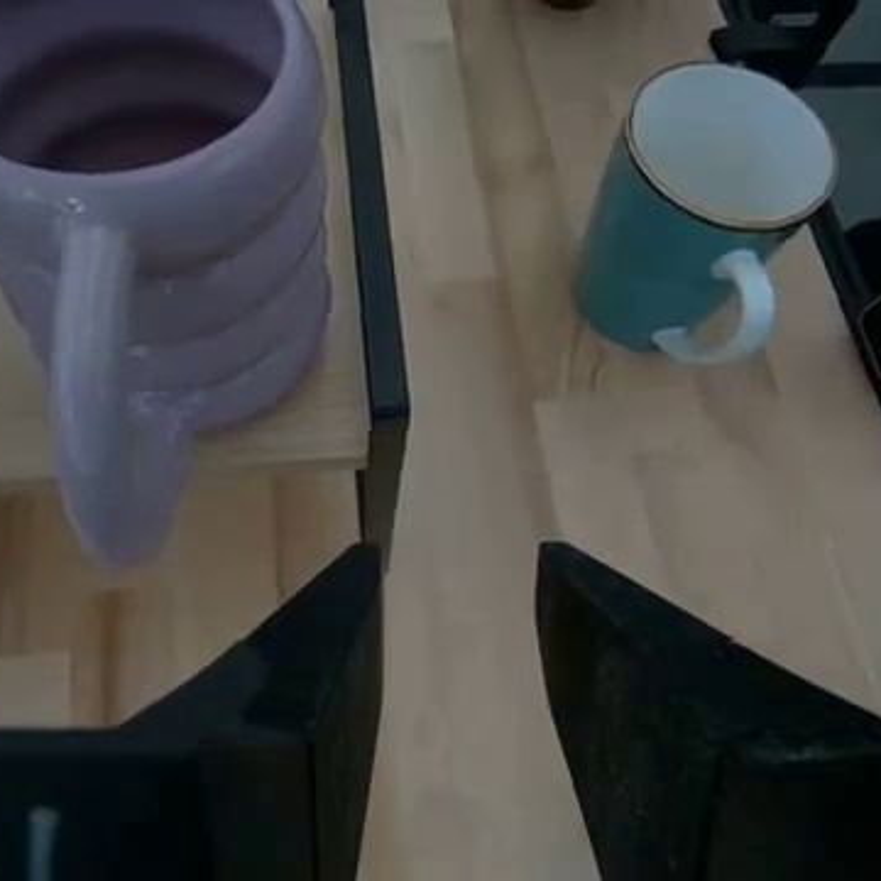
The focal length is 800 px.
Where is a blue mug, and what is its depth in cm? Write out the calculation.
Location: (718, 182)
Edge pixels: (645, 349), (762, 77)
Apparent span = sqrt((762 - 645)^2 + (349 - 77)^2) = 296 px
Real span: about 13.9 cm
Distance from the camera = focal length * real span / apparent span = 800 * 13.9 / 296 = 37.6 cm
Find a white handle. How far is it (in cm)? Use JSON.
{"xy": [740, 267], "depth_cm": 34.6}
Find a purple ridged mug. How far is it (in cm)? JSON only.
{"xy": [118, 113], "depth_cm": 21.1}
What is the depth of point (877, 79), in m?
1.774
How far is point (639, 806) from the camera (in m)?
0.073
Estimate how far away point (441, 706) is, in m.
0.355
